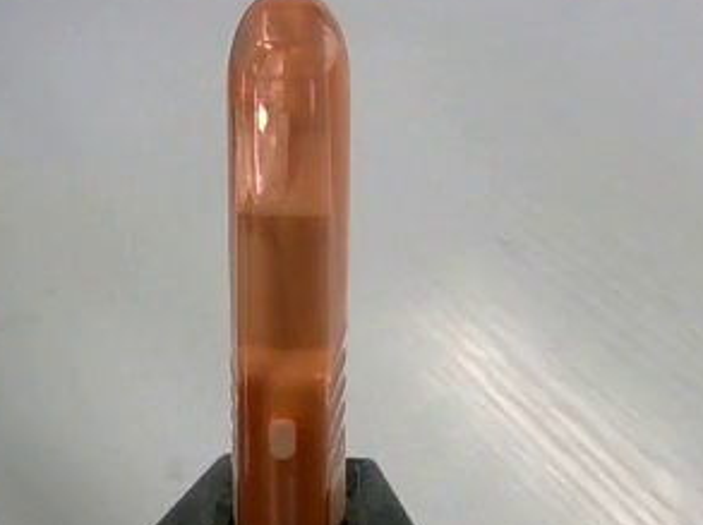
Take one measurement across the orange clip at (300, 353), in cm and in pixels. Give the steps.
Real span: about 1.2 cm
Endpoints: (233, 353), (344, 353)
Apparent span = 344 - 233 = 111 px
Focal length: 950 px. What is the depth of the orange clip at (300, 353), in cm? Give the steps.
Distance = focal length * real span / apparent span = 950 * 1.2 / 111 = 10.3 cm
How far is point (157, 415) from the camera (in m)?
0.397
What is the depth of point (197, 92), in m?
0.448
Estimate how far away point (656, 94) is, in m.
0.353
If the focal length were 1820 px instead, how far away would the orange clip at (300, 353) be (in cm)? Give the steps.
Distance = focal length * real span / apparent span = 1820 * 1.2 / 111 = 19.7 cm
